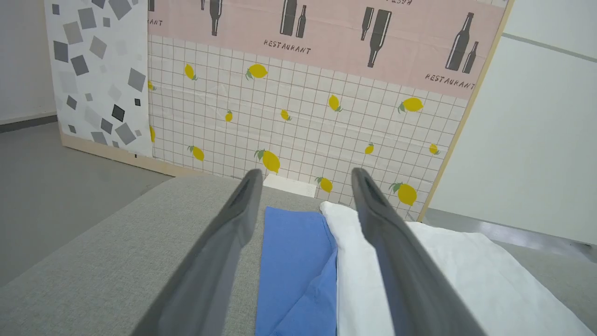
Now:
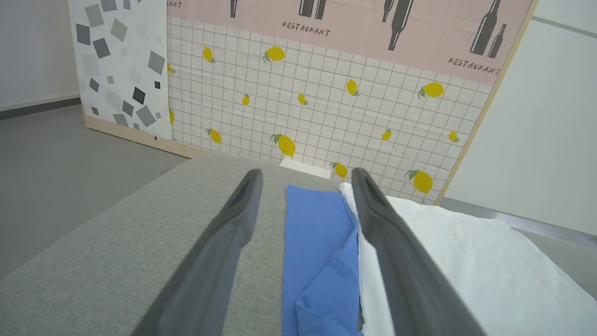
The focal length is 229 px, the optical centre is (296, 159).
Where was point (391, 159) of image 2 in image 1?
[374, 173]
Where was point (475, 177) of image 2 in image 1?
[457, 187]
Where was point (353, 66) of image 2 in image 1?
[335, 82]
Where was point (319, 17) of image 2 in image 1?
[300, 35]
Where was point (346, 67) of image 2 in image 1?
[328, 84]
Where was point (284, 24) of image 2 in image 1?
[266, 42]
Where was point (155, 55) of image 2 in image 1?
[135, 72]
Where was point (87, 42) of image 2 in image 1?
[65, 59]
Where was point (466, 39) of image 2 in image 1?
[441, 56]
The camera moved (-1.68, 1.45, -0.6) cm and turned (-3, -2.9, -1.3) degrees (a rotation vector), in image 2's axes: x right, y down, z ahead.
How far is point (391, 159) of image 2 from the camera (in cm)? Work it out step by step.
In image 1: (374, 173)
Lens distortion: small
Without the rotation = (374, 173) rotated by (3, 2.9, 1.3) degrees = (387, 163)
Parallax in x = 387 - 391 = -4 px, too small to triangulate
Depth: about 94.0 cm
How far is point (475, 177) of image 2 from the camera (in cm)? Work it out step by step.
In image 1: (457, 187)
Lens distortion: small
Without the rotation = (457, 187) rotated by (3, 2.9, 1.3) degrees = (473, 180)
Parallax in y = 180 - 177 = 3 px, too small to triangulate
Depth: about 107.6 cm
